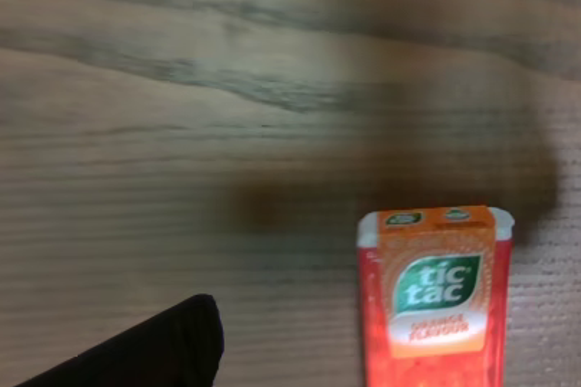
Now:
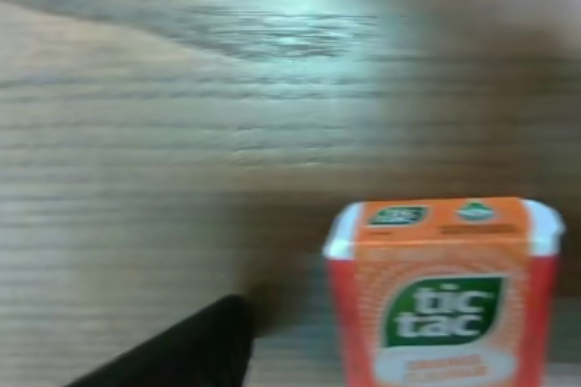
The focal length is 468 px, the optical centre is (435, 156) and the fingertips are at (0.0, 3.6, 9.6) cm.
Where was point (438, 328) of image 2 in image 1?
[434, 296]
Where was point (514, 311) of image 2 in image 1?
[486, 280]
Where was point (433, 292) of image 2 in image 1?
[432, 269]
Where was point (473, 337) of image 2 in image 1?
[459, 301]
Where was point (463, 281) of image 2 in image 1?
[452, 259]
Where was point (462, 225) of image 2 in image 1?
[449, 222]
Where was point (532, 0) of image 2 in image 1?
[486, 74]
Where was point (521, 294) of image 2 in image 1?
[490, 267]
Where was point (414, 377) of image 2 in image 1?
[418, 335]
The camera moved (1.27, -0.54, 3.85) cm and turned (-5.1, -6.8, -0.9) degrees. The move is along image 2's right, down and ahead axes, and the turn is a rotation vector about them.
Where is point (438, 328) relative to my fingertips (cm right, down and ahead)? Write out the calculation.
Match in image 1: (434, 296)
Lens distortion: small
With the camera's turn undone = (434, 296) rotated by (5.1, 6.8, 0.9) degrees = (487, 253)
Shift in y = 253 - 328 = -75 px
Pixels from centre = 253 - 156 = 97 px
Depth = (focal length * move down - pixels from centre * move ahead) / shift = (468 * (-0.54) - 97 * 3.85) / (-75) = (-252.72 - 373.45) / (-75) = -626.17 / (-75) = 8.3 cm
Right of the camera = (x - centre x) * depth / focal length = (438 - 435) * 8.3 / 468 = 0.1 cm
Down from the camera = (y - centre y) * depth / focal length = (328 - 156) * 8.3 / 468 = 3.1 cm
From the fingertips = (right, down, depth) - fingertips = (0.1, 3.1, 8.3) - (0.0, 3.6, 9.6) = (0.1, -0.5, -1.3) cm
Between the fingers? maybe
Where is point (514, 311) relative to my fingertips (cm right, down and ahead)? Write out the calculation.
Match in image 1: (486, 280)
Lens distortion: small
With the camera's turn undone = (486, 280) rotated by (5.1, 6.8, 0.9) degrees = (540, 239)
Shift in y = 239 - 311 = -72 px
Pixels from centre = 239 - 156 = 83 px
Depth = (focal length * move down - pixels from centre * move ahead) / shift = (468 * (-0.54) - 83 * 3.85) / (-72) = (-252.72 - 319.55) / (-72) = -572.27 / (-72) = 7.9 cm
Right of the camera = (x - centre x) * depth / focal length = (514 - 435) * 7.9 / 468 = 1.3 cm
Down from the camera = (y - centre y) * depth / focal length = (311 - 156) * 7.9 / 468 = 2.6 cm
From the fingertips = (right, down, depth) - fingertips = (1.3, 2.6, 7.9) - (0.0, 3.6, 9.6) = (1.3, -1.0, -1.7) cm
Between the fingers? maybe
